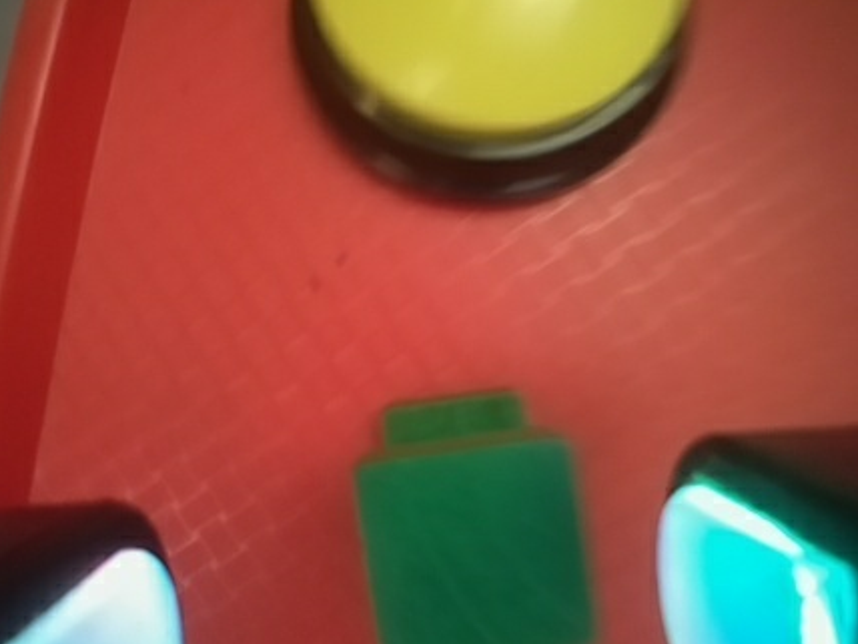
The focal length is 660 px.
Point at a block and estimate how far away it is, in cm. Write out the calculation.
Location: (474, 544)
Endpoints: (364, 545), (581, 518)
Apparent size = √((581 − 364)² + (545 − 518)²) = 219 px
Real size ≈ 2.8 cm
Distance from the camera = focal length × real size ÷ apparent size = 660 × 2.8 ÷ 219 = 8.4 cm
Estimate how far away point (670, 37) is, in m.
0.118
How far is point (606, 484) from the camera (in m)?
0.140
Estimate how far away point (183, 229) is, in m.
0.146
